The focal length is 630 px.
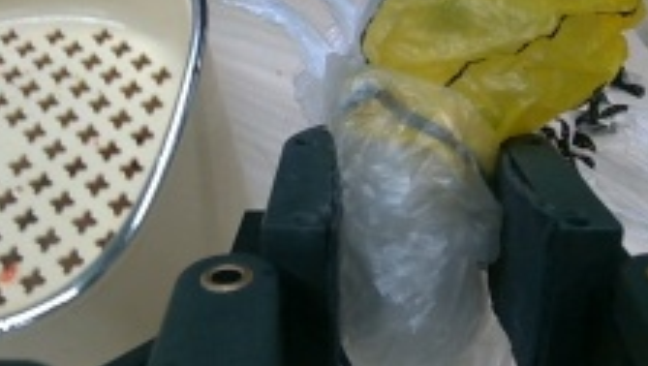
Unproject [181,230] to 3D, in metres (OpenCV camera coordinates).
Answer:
(-0.043, 0.014, 0.197)

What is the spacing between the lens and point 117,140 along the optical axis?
20.7 cm

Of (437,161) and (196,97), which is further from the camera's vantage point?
(196,97)

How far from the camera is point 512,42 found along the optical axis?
0.286ft

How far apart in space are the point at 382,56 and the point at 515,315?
41 millimetres

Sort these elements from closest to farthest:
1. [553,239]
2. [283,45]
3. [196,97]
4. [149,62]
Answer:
[553,239] < [196,97] < [149,62] < [283,45]

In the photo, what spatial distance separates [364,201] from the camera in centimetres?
8.9

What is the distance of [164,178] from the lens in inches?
6.82

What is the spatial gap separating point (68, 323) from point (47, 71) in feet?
0.320

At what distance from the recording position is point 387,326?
0.280ft

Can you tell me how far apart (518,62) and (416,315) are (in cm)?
3.8

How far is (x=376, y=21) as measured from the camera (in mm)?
93

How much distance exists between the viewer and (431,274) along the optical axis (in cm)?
8.6

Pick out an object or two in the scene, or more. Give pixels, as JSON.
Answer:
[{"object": "crumpled clear plastic bag", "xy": [527, 30]}]

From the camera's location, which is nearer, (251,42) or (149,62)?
(149,62)

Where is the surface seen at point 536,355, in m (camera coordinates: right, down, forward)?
(0.026, 0.021, 0.078)

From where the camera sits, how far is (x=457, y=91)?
0.298 ft
